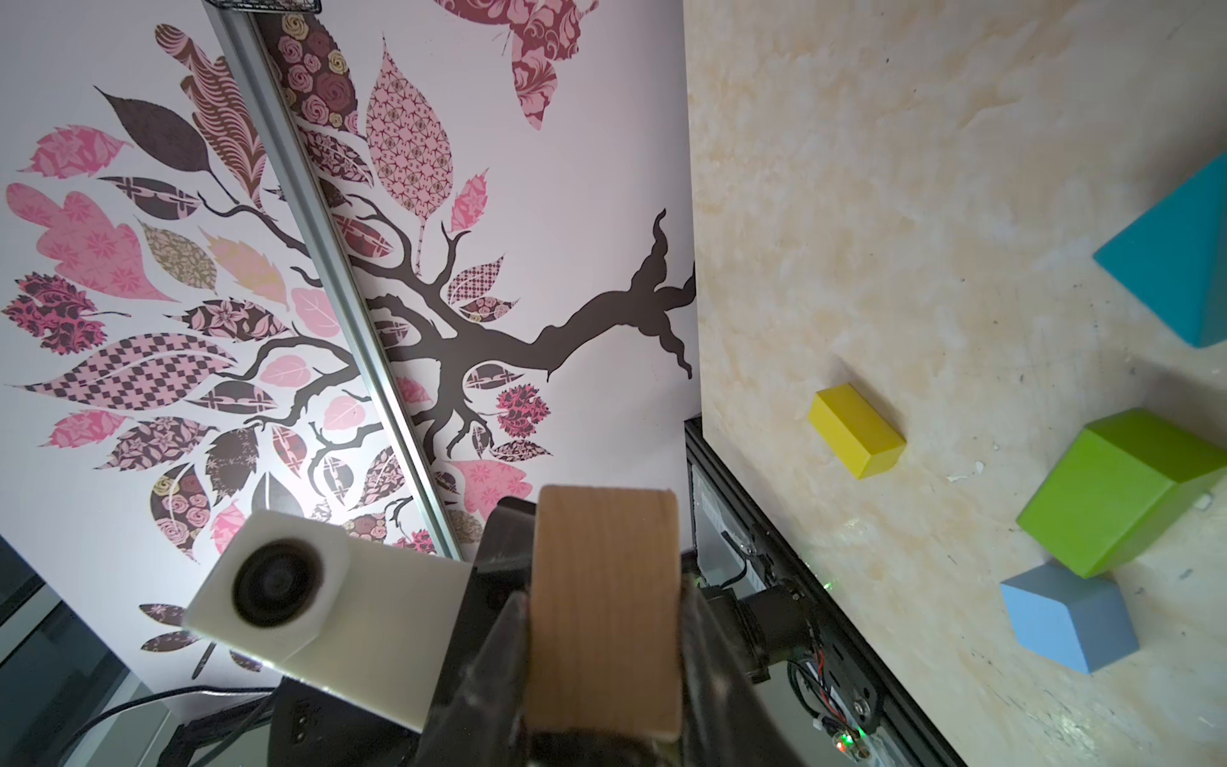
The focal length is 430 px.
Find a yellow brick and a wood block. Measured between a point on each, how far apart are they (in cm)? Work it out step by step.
Yellow brick: pixel (845, 419), depth ≈ 31.4 cm
Wood block: pixel (607, 565), depth ≈ 8.6 cm
Gap across the image ≈ 17.9 cm
Depth gap = 31.4 - 8.6 = 22.8 cm
Straight-line distance = √(gap across the image² + depth gap²) = √(17.9² + 22.8²) = 29.0 cm
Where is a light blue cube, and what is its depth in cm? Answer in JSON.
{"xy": [1071, 621], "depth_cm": 19.4}
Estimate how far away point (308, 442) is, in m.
0.61
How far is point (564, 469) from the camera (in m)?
0.72
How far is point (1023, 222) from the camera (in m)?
0.20
